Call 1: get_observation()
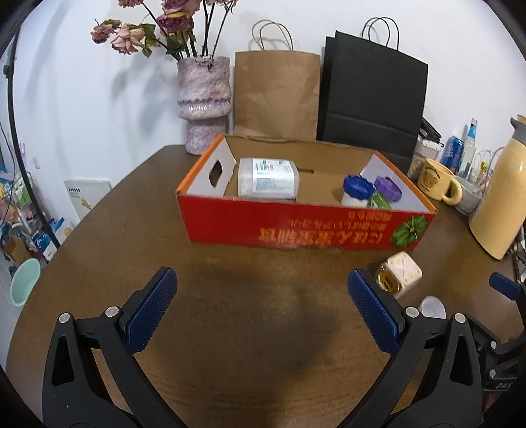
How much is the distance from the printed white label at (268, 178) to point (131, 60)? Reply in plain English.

approx 61 centimeters

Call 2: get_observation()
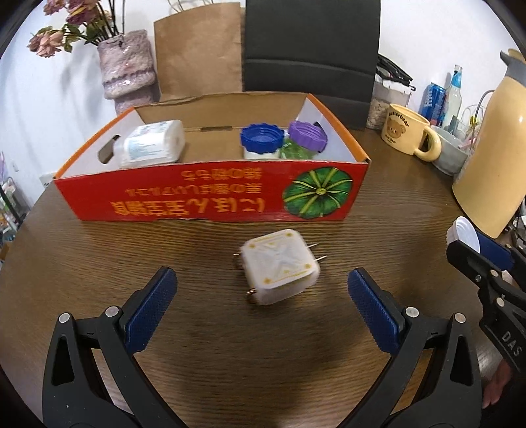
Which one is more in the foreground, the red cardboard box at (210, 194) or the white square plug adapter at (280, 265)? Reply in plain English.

The white square plug adapter, by the look of it.

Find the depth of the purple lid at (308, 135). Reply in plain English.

Approximately 22 centimeters.

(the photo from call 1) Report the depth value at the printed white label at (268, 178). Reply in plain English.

Around 26 centimeters.

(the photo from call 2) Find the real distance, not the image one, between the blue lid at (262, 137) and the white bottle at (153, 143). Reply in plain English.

It comes to 13 centimeters.

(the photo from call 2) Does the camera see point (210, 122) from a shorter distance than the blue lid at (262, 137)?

No

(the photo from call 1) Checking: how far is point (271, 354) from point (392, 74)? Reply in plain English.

Around 53 centimeters, point to point.

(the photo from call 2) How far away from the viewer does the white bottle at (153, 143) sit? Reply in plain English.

About 20 centimeters from the camera.

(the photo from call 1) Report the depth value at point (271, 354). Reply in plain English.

14 centimeters or so.

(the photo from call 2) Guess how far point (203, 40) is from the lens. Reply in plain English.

I'd estimate 29 centimeters.

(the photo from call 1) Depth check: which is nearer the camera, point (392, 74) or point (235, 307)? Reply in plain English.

The nearer one is point (235, 307).

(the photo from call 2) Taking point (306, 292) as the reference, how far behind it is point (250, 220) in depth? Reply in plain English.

It's 5 centimeters farther away.

